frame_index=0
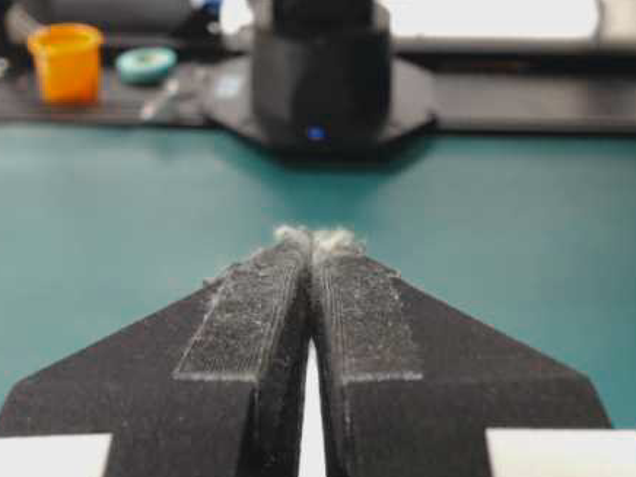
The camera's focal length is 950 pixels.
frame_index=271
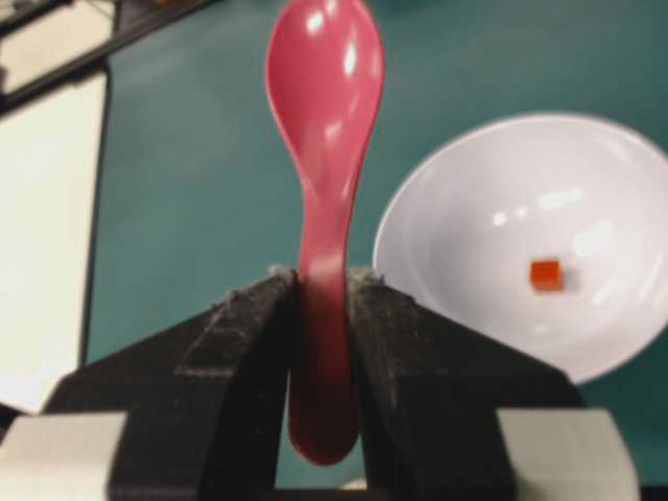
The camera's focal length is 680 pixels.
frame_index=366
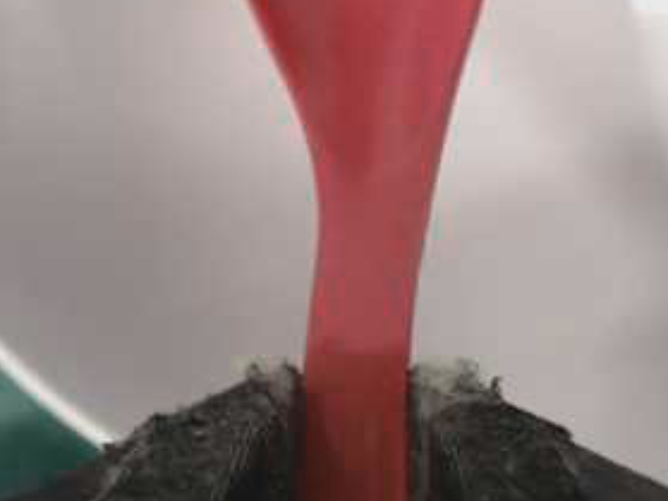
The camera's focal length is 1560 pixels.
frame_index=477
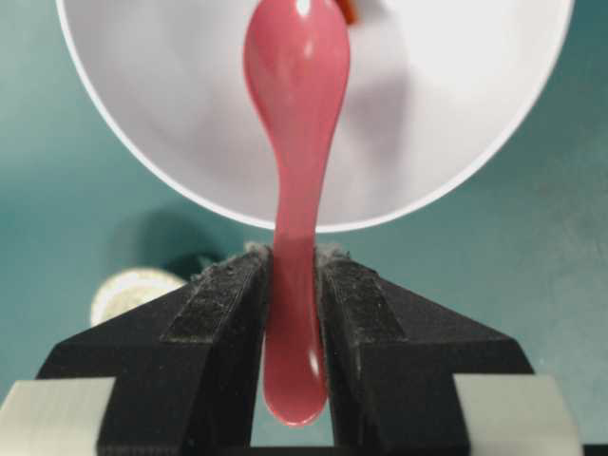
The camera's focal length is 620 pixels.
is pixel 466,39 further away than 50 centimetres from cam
Nope
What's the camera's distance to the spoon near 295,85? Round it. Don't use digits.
Seventeen centimetres
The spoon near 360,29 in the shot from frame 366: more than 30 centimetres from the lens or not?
Nope
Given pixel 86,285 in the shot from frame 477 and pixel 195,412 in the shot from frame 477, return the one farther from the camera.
Pixel 86,285 in the shot from frame 477
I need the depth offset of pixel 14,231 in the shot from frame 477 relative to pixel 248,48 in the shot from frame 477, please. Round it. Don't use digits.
Twelve centimetres
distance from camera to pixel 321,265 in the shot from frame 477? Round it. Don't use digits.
Fourteen centimetres
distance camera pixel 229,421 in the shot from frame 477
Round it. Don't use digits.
Ten centimetres
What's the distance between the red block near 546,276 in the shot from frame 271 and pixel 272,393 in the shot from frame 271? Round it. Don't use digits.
Twenty-six centimetres
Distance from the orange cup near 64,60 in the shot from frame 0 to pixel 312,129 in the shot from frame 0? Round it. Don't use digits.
Twenty-four centimetres
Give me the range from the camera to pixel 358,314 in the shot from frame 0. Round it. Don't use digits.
Eleven centimetres
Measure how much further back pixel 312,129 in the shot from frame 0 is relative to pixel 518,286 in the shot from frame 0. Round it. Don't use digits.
Twelve centimetres
